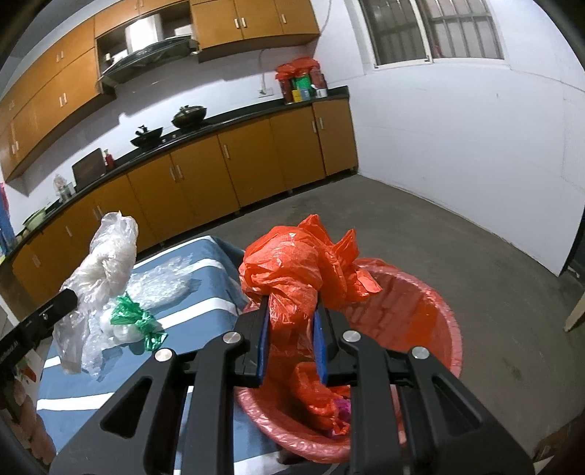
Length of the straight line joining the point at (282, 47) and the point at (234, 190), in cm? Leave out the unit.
164.5
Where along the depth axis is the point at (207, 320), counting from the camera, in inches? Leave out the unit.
12.3
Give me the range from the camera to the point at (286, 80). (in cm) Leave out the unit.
182.5
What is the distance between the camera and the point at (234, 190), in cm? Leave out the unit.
172.3
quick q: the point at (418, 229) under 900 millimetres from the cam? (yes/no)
No.
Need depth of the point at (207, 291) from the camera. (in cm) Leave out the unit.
37.1
